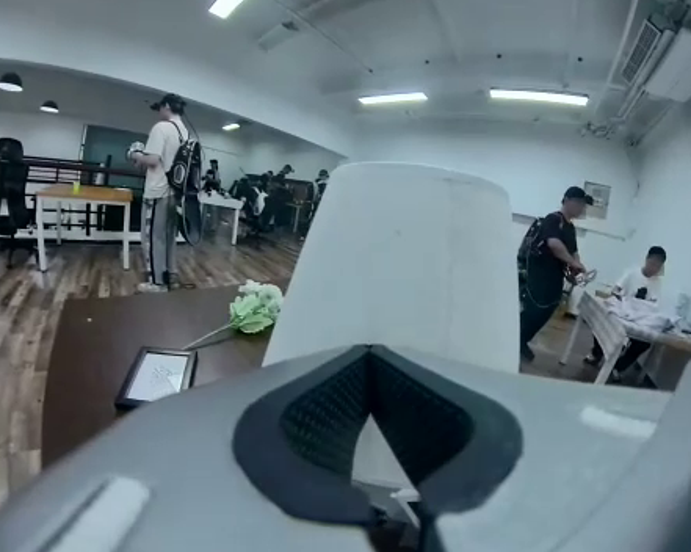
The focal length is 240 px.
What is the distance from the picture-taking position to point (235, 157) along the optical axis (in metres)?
3.773

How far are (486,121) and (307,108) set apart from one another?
3239mm

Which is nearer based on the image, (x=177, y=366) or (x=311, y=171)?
(x=177, y=366)

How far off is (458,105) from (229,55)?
375.4 cm

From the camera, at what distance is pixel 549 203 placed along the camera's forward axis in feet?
8.835

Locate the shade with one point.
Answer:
(409, 264)

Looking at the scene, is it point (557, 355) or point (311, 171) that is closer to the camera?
point (557, 355)

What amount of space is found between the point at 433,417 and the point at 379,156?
4.960 metres

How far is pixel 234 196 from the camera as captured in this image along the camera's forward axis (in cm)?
378.9

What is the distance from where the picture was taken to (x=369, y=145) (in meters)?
4.436

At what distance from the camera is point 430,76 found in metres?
2.577

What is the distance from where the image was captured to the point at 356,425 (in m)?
0.108

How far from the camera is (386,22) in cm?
177.9

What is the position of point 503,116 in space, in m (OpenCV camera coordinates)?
(2.589, -2.512, 2.785)

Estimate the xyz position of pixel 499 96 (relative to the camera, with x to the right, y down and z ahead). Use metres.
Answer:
(1.865, -2.114, 1.983)

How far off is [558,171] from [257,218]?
4853mm

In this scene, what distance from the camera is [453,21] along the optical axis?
1466 millimetres

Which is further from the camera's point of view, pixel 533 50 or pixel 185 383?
pixel 533 50
